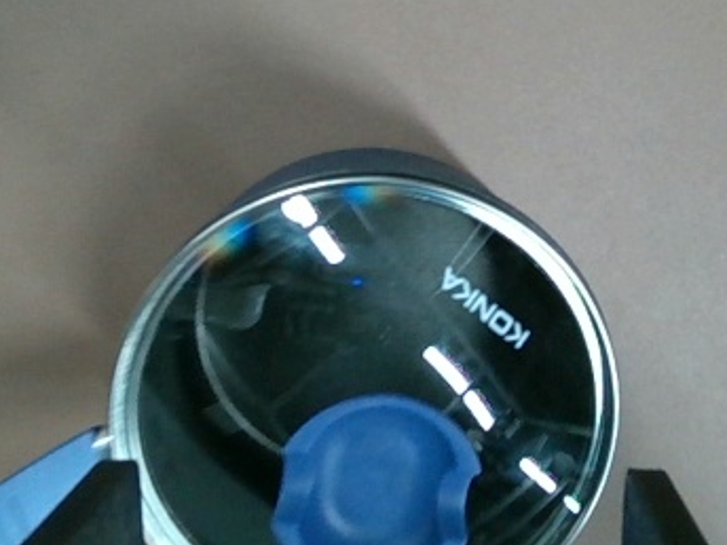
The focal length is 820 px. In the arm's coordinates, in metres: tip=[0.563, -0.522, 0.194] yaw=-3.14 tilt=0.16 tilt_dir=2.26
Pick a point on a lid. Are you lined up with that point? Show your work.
Lid: at (366, 402)
Where the gripper would land: (375, 394)
Offset right in the picture ≈ -0.002 m
Offset up in the picture ≈ -0.002 m
Picture right, in the arm's axes = (cos(yaw), sin(yaw)) = (cos(-3.14), sin(-3.14)) = (-1.000, -0.002)
Picture up, in the arm's axes = (-sin(yaw), cos(yaw)) = (0.002, -1.000)
Move = offset right × picture right + offset up × picture up = -0.002 × (-1.000, -0.002) + (-0.002) × (0.002, -1.000) = (0.002, 0.002) m
Target = tip + move = (0.563, -0.522) + (0.002, 0.002) = (0.565, -0.520) m
Length of the move = √(0.002² + 0.002²) = 0.003 m
Lined up (within 0.02 m)? 0.003 < 0.02, so yes
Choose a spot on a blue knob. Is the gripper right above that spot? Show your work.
Blue knob: at (379, 470)
Where the gripper would land: (375, 394)
Offset right in the picture ≈ 0.000 m
Offset up in the picture ≈ -0.025 m
Picture right, in the arm's axes = (cos(yaw), sin(yaw)) = (cos(-3.14), sin(-3.14)) = (-1.000, -0.002)
Picture up, in the arm's axes = (-sin(yaw), cos(yaw)) = (0.002, -1.000)
Move = offset right × picture right + offset up × picture up = 0.000 × (-1.000, -0.002) + (-0.025) × (0.002, -1.000) = (0.000, 0.025) m
Target = tip + move = (0.563, -0.522) + (0.000, 0.025) = (0.563, -0.497) m
Length of the move = √(0.000² + 0.025²) = 0.025 m
Lined up (within 0.02 m)? 0.025 ≥ 0.02, so no
